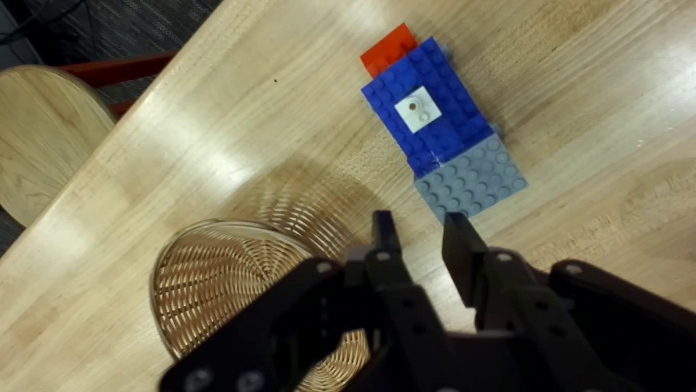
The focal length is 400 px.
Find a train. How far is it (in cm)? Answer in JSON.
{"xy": [430, 109], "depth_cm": 19.0}
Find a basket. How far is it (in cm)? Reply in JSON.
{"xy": [217, 273], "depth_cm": 32.1}
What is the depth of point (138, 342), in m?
0.38
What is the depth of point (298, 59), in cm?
26.0
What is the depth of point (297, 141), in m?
0.28
